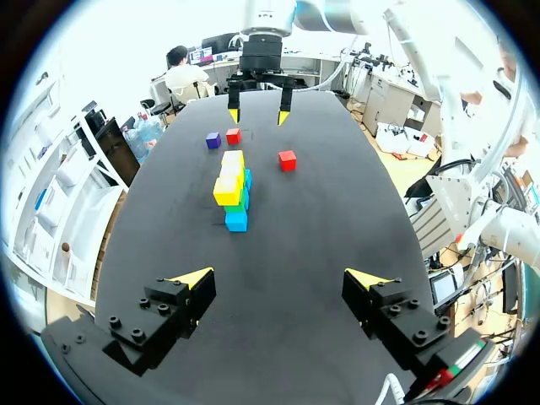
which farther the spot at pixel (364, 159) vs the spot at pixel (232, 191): the spot at pixel (364, 159)
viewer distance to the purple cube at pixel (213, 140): 414 millimeters
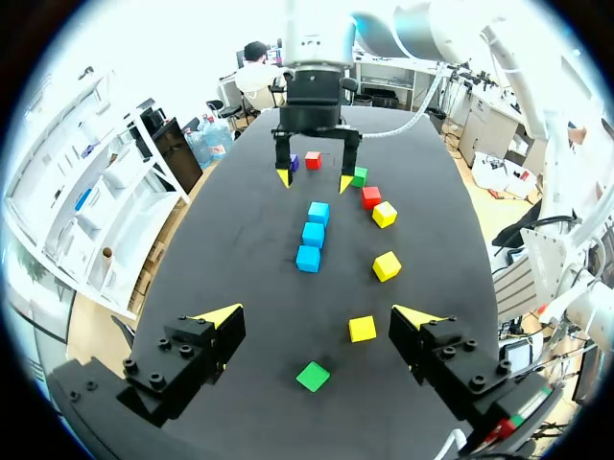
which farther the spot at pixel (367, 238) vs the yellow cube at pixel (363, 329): the spot at pixel (367, 238)
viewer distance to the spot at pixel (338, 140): 531 millimeters
